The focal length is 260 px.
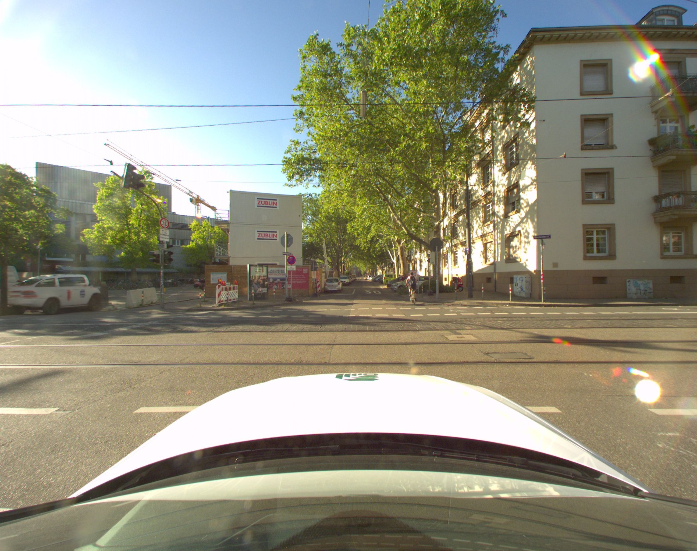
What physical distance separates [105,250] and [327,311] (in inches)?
1545

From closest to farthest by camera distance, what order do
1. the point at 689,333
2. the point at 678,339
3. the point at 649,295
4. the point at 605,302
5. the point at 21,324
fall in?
the point at 678,339, the point at 689,333, the point at 21,324, the point at 605,302, the point at 649,295

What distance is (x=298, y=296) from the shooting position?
2126 cm

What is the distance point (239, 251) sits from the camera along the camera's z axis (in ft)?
72.1

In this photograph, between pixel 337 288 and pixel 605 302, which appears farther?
pixel 337 288

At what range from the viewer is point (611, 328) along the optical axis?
289 inches

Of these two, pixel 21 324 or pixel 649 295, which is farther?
pixel 649 295

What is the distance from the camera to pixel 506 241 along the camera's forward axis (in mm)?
18440

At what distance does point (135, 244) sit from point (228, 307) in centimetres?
2868

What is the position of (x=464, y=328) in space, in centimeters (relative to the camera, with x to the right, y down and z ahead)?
(335, 160, 784)

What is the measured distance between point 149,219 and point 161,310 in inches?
1105

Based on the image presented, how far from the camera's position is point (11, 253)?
20.8 metres

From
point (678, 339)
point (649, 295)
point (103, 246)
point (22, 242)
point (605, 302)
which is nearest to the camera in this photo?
point (678, 339)

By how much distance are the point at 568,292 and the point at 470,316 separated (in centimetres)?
944

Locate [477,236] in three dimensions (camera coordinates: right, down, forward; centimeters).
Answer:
(1088, -322, 2294)

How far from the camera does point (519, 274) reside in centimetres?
1693

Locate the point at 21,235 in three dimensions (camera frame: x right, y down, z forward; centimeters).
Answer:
(-2296, -264, 1807)

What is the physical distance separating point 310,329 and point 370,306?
20.1ft

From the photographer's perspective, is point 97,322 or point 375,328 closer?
point 375,328

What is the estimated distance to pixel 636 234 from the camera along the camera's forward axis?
49.2 ft

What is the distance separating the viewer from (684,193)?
14.0 m

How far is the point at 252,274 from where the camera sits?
17.1m

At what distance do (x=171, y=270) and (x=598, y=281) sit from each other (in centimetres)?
5853
